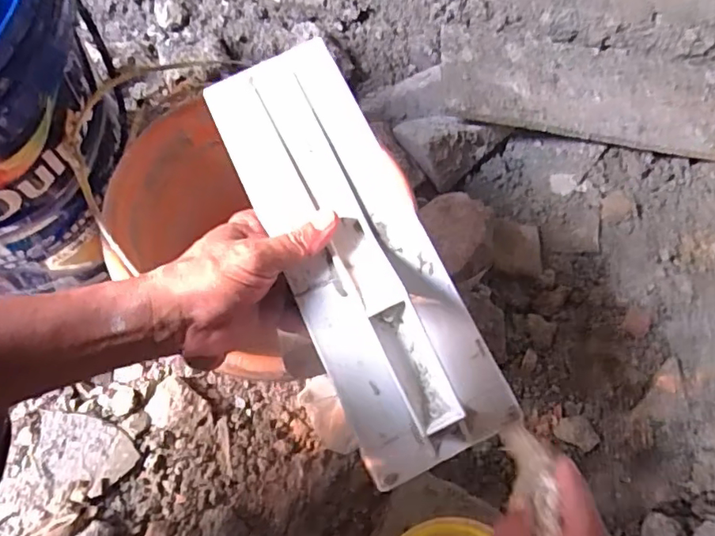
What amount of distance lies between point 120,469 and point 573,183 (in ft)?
2.259

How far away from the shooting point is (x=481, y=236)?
0.713 m

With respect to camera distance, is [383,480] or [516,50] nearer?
[383,480]

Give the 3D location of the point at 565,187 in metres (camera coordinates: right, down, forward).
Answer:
(0.303, -0.117, 0.804)

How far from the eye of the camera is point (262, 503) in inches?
23.75

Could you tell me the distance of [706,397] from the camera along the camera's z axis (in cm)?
65.4

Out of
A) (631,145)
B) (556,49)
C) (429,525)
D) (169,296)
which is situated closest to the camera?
(169,296)

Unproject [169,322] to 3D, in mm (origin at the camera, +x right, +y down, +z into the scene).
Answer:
(-113, 33, 340)

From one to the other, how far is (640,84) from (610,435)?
0.540 meters

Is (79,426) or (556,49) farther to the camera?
(556,49)

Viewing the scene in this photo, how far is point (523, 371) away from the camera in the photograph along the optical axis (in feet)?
2.185

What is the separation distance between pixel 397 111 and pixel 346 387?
0.555 m

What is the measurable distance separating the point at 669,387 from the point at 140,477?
615 millimetres

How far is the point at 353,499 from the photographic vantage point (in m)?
0.588

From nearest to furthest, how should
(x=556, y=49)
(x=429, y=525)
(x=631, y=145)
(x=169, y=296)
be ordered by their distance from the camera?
(x=169, y=296) → (x=429, y=525) → (x=631, y=145) → (x=556, y=49)

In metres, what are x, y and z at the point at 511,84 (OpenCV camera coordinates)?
(0.222, -0.265, 0.796)

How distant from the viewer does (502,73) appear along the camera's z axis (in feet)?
2.639

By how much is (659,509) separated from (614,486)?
2.13 inches

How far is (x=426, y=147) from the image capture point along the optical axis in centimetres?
76.2

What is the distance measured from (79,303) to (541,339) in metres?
0.538

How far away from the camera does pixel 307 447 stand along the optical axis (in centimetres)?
62.3

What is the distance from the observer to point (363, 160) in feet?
1.243

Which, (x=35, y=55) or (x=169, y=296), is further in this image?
(x=35, y=55)
